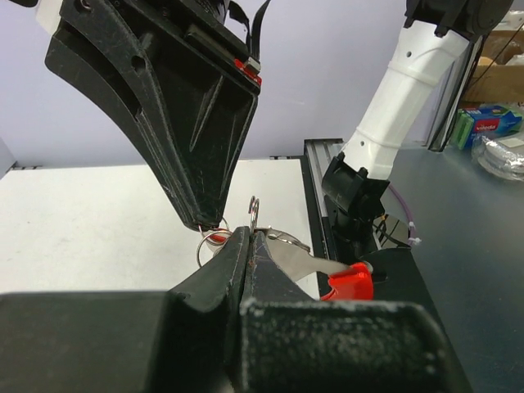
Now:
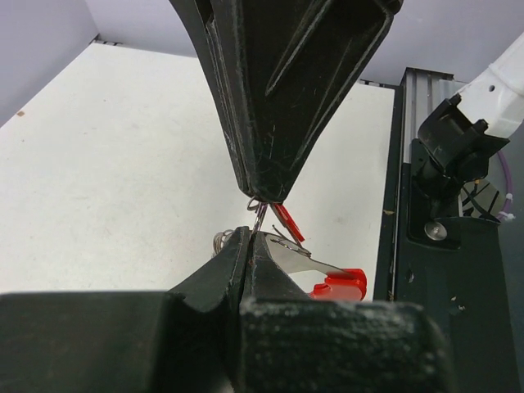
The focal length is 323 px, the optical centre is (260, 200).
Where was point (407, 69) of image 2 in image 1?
[305, 141]
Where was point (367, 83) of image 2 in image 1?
[276, 158]
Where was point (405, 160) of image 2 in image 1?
[323, 215]
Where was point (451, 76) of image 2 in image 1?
[341, 140]
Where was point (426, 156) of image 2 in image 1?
[336, 207]
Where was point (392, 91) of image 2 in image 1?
[298, 160]
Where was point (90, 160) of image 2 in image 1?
[17, 284]
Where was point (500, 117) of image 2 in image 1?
[374, 163]
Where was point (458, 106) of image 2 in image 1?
[344, 161]
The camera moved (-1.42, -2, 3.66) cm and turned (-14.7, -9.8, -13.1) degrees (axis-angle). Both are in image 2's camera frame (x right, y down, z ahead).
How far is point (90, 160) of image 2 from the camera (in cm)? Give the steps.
In image 1: (17, 284)
Lens distortion: small
Corrected for the turn = (17, 284) rotated by (14.7, 9.8, 13.1) degrees = (94, 151)
Shift in y = 151 − 160 = -9 px, too small to triangulate
Estimated depth ≈ 54.6 cm
